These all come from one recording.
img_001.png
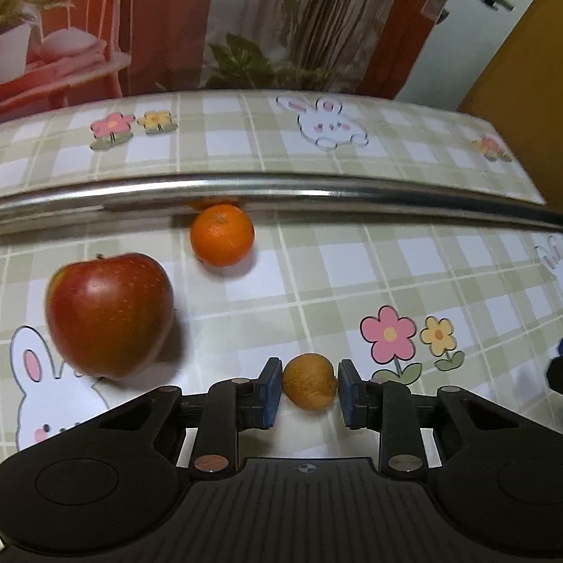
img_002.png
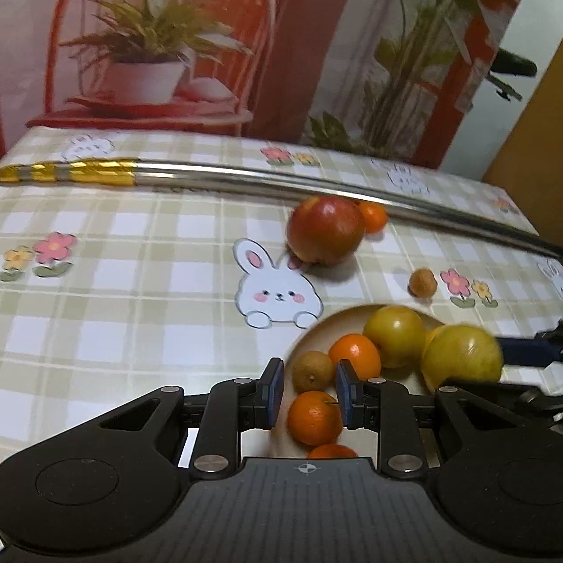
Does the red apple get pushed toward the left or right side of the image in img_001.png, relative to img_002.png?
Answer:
left
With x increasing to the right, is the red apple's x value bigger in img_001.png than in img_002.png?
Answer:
no
